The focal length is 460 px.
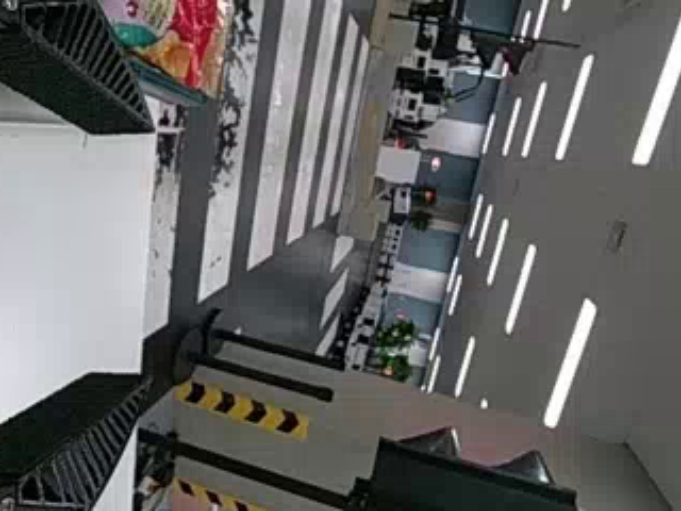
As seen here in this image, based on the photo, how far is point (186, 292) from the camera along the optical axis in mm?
2495

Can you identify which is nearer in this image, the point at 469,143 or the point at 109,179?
the point at 109,179

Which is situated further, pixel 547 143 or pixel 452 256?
pixel 452 256

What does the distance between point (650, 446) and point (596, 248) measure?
6.306 ft

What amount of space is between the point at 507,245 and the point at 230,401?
644.2cm

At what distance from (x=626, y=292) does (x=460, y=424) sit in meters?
1.669

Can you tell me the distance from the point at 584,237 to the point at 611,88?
5.137 feet

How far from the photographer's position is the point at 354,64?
529.8cm

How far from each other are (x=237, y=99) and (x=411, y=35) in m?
4.532

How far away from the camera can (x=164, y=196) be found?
6.736ft

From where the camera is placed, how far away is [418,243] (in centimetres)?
1475.5

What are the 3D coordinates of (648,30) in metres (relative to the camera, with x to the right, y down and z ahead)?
(2.717, -1.994, 4.188)

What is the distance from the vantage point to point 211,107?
2.286 m

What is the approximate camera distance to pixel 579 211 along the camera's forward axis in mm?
4845

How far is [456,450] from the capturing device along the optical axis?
6.193 ft

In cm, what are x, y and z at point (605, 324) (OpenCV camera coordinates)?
(203.7, 53.4, 364.9)

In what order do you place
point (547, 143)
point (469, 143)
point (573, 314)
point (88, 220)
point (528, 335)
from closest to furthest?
point (88, 220) < point (573, 314) < point (528, 335) < point (547, 143) < point (469, 143)

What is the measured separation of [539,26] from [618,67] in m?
5.533

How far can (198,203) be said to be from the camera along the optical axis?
7.892ft

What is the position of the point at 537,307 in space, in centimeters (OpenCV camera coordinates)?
(227.7, 60.7, 547.2)

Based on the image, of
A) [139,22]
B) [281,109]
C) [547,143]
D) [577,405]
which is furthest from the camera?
[547,143]

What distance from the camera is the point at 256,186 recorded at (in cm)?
315.9
